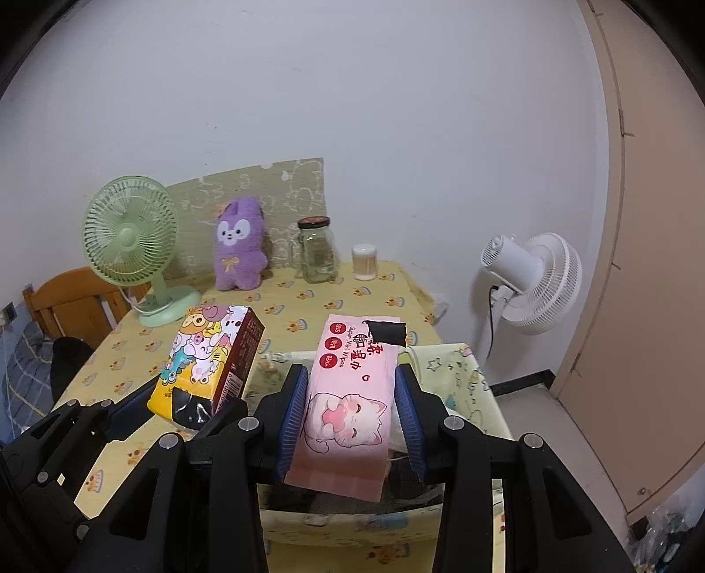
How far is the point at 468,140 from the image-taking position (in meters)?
0.584

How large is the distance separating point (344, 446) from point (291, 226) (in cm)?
64.2

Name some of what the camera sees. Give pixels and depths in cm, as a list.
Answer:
- white floor fan (529, 278): 57.5 cm

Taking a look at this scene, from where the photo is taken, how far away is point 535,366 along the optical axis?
1.047 metres

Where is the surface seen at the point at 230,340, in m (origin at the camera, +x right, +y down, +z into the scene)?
(-0.063, 0.019, 0.131)

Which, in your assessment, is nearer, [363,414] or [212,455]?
[212,455]

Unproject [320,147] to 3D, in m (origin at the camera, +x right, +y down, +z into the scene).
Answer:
(-0.074, -0.378, 0.578)

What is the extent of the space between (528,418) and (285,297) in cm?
118.7

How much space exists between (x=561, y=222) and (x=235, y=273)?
1.028 metres

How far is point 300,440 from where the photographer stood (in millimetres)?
102

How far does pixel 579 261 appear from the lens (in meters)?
0.496

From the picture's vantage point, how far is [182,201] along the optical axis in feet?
1.939

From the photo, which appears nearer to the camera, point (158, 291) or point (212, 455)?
point (212, 455)

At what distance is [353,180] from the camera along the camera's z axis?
624 millimetres

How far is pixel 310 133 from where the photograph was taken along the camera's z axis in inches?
21.96

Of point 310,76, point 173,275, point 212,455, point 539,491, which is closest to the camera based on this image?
point 539,491

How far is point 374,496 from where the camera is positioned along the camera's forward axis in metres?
0.087

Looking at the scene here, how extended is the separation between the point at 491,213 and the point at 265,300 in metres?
0.660
